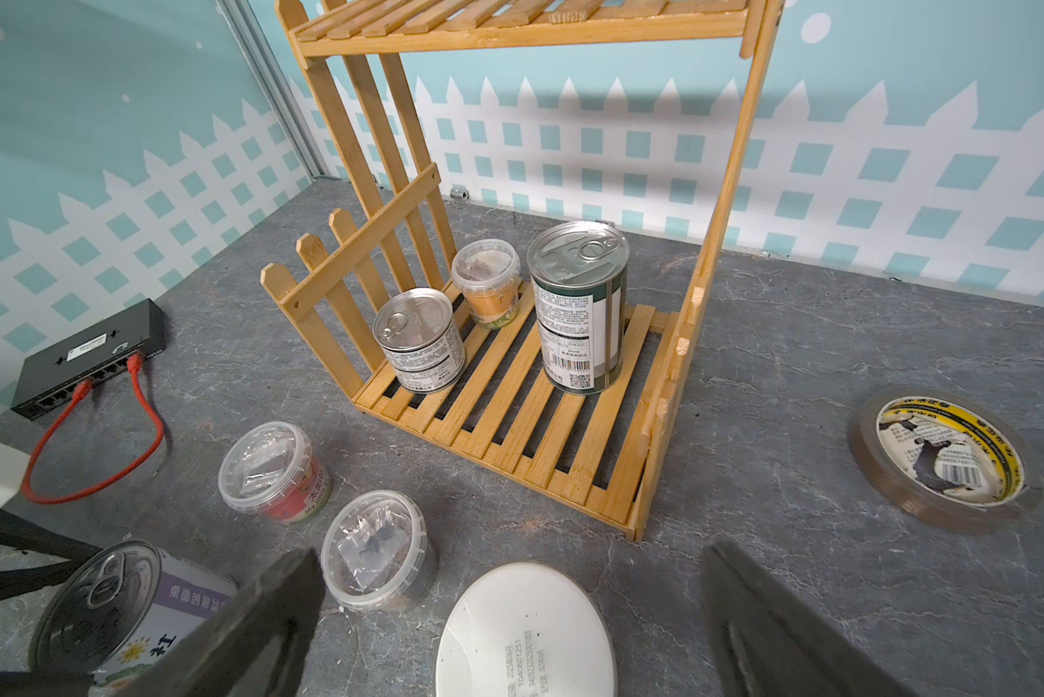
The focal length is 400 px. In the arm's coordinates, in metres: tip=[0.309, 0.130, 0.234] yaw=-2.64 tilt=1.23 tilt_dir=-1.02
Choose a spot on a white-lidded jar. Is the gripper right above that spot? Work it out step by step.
White-lidded jar: pixel (526, 644)
Going straight down, the gripper lands at: (551, 672)
Offset right in the image ≈ -0.010 m
Offset up in the image ≈ 0.010 m
Image right, in the arm's axes = (cos(yaw), sin(yaw)) = (cos(-2.64), sin(-2.64)) = (-0.877, -0.481)
Image up, in the arm's axes = (-sin(yaw), cos(yaw)) = (0.481, -0.877)
Move = offset right × image right + offset up × image up = -0.010 × (-0.877, -0.481) + 0.010 × (0.481, -0.877) = (0.014, -0.004) m
New position = tip + move = (0.309, 0.130) + (0.014, -0.004) = (0.323, 0.126) m
Distance to move = √(0.014² + (-0.004)²) = 0.015 m
Lined up (within 0.02 m)? 0.015 < 0.02, so yes
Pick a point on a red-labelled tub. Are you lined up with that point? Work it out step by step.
Red-labelled tub: pixel (271, 471)
Going straight down, the gripper lands at: (551, 672)
Offset right in the image ≈ -0.220 m
Offset up in the image ≈ 0.131 m
Image right, in the arm's axes = (cos(yaw), sin(yaw)) = (cos(-2.64), sin(-2.64)) = (-0.877, -0.481)
Image up, in the arm's axes = (-sin(yaw), cos(yaw)) = (0.481, -0.877)
Move = offset right × image right + offset up × image up = -0.220 × (-0.877, -0.481) + 0.131 × (0.481, -0.877) = (0.256, -0.009) m
New position = tip + move = (0.309, 0.130) + (0.256, -0.009) = (0.565, 0.121) m
Distance to move = √(0.256² + (-0.009)²) = 0.256 m
Lined up (within 0.02 m)? 0.256 ≥ 0.02, so no
